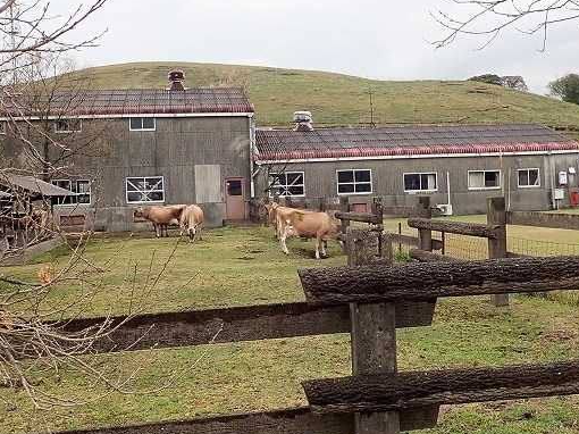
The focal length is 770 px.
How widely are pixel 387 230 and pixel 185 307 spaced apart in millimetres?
10540

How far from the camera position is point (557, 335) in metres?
8.35

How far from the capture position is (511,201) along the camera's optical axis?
4026 centimetres

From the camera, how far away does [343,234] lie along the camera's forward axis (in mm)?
17007

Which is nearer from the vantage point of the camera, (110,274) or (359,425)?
(359,425)

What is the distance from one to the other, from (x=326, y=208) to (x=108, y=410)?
1725 cm

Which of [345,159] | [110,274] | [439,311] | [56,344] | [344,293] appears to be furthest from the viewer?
[345,159]

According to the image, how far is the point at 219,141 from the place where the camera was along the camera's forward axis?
3451 cm

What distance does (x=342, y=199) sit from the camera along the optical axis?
20.5m

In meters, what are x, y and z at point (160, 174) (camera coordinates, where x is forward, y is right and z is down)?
(34.13, -5.61, -1.87)

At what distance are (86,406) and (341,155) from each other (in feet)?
104

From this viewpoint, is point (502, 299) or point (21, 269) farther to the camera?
point (21, 269)

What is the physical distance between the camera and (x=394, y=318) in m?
3.83

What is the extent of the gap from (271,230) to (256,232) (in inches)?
24.3

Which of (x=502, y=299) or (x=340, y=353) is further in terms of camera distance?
(x=502, y=299)

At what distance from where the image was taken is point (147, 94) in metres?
36.0

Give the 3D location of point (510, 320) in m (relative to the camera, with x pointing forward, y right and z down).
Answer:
(9.41, 2.76, 1.29)

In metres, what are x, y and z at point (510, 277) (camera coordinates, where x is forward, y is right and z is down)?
(3.75, 1.10, 0.30)

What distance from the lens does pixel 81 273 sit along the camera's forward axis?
385 centimetres

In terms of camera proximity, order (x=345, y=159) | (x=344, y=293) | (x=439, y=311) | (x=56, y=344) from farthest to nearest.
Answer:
(x=345, y=159), (x=439, y=311), (x=344, y=293), (x=56, y=344)

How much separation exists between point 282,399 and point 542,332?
3516 mm

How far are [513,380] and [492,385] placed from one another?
0.12 meters

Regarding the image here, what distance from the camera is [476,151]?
128 feet
